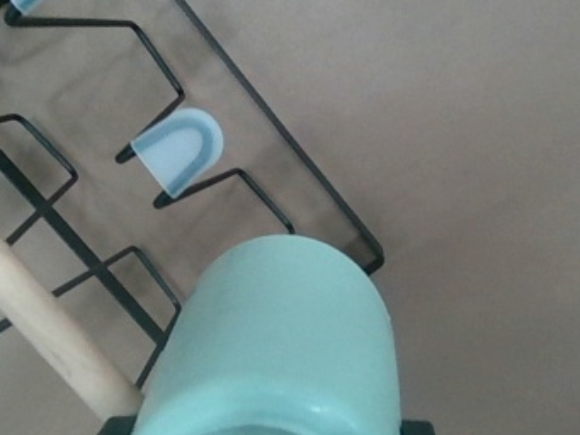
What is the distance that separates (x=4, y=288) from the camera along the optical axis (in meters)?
0.182

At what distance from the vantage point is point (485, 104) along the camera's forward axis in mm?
329

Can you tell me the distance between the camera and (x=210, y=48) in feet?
1.092

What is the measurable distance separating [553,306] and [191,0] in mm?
250

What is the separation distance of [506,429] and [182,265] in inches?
8.20

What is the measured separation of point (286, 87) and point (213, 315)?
0.201m

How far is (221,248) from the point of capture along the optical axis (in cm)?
36.1

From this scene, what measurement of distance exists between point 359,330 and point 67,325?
0.283 feet

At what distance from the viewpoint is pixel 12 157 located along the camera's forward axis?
1.164 feet

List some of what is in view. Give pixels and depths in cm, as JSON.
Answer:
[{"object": "cup", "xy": [272, 432], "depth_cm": 11.7}, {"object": "pale-tipped peg", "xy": [181, 152], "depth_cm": 19.7}]

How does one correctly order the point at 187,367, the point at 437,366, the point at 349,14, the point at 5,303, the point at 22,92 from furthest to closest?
1. the point at 437,366
2. the point at 22,92
3. the point at 349,14
4. the point at 5,303
5. the point at 187,367

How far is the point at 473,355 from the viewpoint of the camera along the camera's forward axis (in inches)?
14.43

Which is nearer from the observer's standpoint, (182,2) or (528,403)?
(182,2)

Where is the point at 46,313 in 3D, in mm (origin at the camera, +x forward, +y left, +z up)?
(186, 67, -27)

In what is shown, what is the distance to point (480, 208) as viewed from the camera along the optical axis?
13.54 inches

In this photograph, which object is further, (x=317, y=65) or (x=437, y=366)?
(x=437, y=366)

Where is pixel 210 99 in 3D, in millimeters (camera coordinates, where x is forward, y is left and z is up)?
(340, 41, 61)

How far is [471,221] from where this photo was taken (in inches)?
13.63
